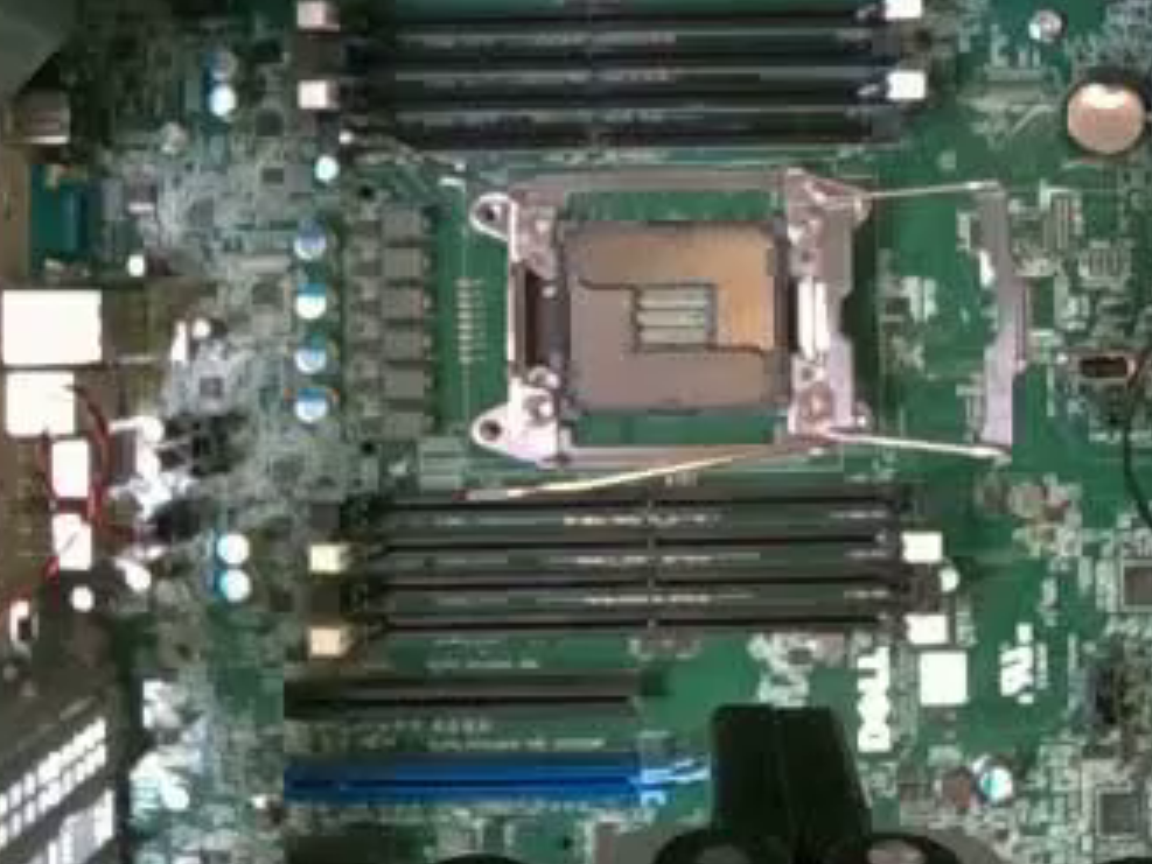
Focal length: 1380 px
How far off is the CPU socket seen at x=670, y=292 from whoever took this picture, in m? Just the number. 0.358
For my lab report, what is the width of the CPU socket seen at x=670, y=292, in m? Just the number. 0.085
